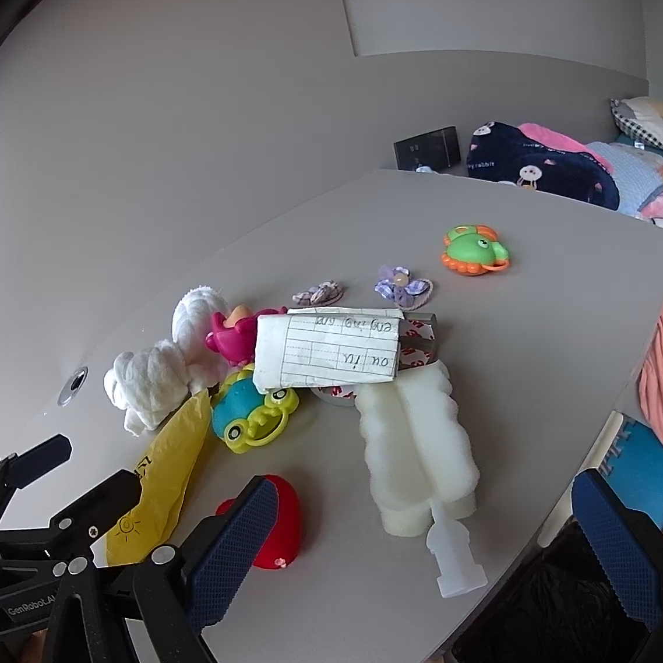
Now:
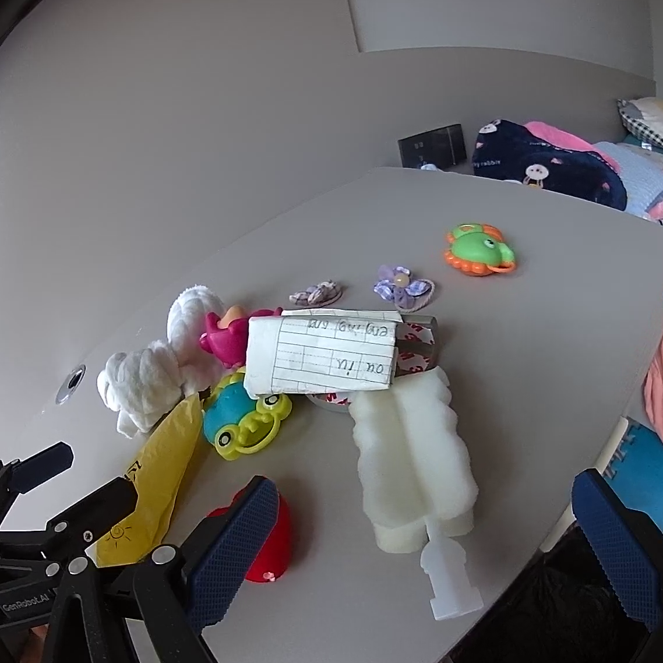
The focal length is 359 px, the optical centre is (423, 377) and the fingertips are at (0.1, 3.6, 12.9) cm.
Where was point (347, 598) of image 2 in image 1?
[355, 583]
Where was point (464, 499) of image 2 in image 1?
[466, 483]
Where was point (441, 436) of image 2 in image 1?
[443, 424]
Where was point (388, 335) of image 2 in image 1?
[392, 331]
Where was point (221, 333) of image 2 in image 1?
[227, 332]
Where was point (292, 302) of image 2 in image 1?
[295, 301]
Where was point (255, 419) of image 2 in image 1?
[264, 413]
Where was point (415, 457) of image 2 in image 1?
[420, 444]
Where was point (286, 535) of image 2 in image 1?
[296, 522]
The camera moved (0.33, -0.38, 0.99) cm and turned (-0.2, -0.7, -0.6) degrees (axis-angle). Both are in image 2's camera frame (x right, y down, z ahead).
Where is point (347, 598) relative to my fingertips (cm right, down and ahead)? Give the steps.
Match in image 1: (355, 583)
Lens distortion: too large to triangulate
Depth ≈ 12.9 cm
Right of the camera ≈ -3.2 cm
Down from the camera ≈ 9.4 cm
From the fingertips = (right, down, depth) - fingertips = (-3.2, 9.4, 12.9) - (0.1, 3.6, 12.9) = (-3.3, 5.8, 0.0) cm
Between the fingers? no
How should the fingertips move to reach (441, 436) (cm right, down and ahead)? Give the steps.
Match in image 1: (443, 424)
Lens distortion: small
Corrected for the turn = (443, 424) rotated by (0.2, 0.7, 0.6) degrees = (447, 423)
Disparity in y = 423 - 436 = -13 px
Pixels from centre = 423 - 377 = 46 px
Depth = (focal length × move down - pixels from centre × move ahead) / disparity = (359 × (-0.38) - 46 × 0.99) / (-13) = (-136.42 - 45.54) / (-13) = -181.96 / (-13) = 14.0 cm
Right of the camera = (x - centre x) × depth / focal length = (441 - 423) × 14.0 / 359 = 0.7 cm
Down from the camera = (y - centre y) × depth / focal length = (436 - 377) × 14.0 / 359 = 2.3 cm
From the fingertips = (right, down, depth) - fingertips = (0.7, 2.3, 14.0) - (0.1, 3.6, 12.9) = (0.6, -1.3, 1.1) cm
Between the fingers? maybe
